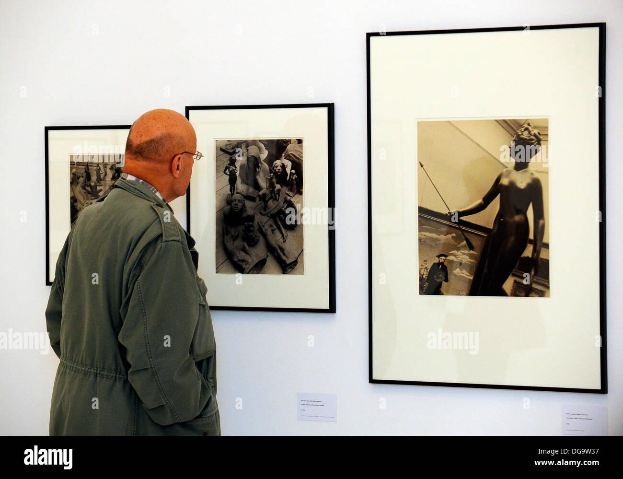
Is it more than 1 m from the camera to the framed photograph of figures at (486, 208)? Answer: yes
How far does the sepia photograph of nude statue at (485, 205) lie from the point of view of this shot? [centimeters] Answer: I'd estimate 199.0 cm.
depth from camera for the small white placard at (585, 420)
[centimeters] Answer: Maybe 197.4 cm.
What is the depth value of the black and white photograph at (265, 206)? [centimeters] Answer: Around 208.8 cm.
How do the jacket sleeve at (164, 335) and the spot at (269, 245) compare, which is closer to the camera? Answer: Should be the jacket sleeve at (164, 335).
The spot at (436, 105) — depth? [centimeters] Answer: Depth: 201.2 cm.
